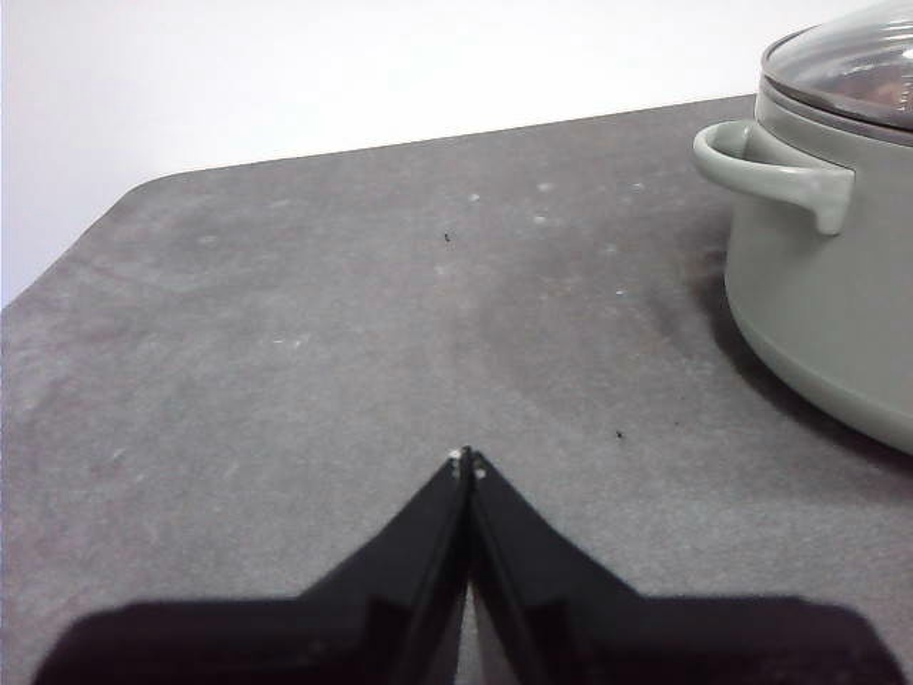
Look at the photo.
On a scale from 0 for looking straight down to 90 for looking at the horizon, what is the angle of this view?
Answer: 57°
